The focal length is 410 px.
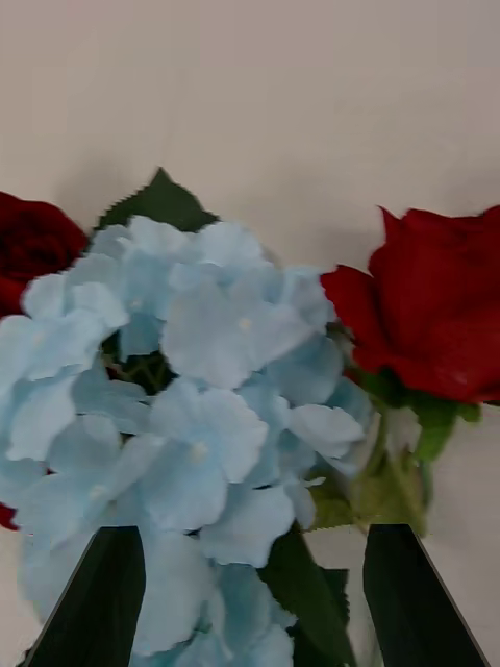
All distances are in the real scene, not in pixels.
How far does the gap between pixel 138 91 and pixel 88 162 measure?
49 mm

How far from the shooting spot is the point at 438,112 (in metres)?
0.16

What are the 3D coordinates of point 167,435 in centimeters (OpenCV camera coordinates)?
(-2.5, 3.3, 13.3)

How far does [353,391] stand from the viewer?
0.17 metres

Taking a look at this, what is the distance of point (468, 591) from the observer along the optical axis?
0.18m

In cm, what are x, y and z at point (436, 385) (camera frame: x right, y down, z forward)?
(6.1, 1.6, 12.9)

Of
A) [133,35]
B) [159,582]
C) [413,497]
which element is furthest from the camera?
[133,35]

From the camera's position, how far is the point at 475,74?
0.15m

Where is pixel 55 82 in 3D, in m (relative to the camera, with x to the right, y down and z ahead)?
(-0.112, -0.149, 0.239)

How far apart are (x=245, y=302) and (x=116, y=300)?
0.148ft

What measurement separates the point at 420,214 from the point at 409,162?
0.94 inches

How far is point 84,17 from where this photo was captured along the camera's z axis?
22.5 centimetres

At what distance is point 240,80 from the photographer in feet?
0.63

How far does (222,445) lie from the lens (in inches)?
5.08

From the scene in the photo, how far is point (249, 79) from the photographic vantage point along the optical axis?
19.1cm

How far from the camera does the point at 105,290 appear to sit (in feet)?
0.46

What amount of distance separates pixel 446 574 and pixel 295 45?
0.812ft

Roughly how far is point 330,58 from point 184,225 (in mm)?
98

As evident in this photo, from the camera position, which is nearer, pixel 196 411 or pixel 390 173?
pixel 196 411

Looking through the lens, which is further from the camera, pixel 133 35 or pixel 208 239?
pixel 133 35

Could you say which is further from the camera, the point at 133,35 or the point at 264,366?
the point at 133,35

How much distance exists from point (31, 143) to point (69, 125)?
0.03 meters

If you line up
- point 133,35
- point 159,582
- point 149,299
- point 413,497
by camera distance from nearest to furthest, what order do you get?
point 159,582 < point 149,299 < point 413,497 < point 133,35
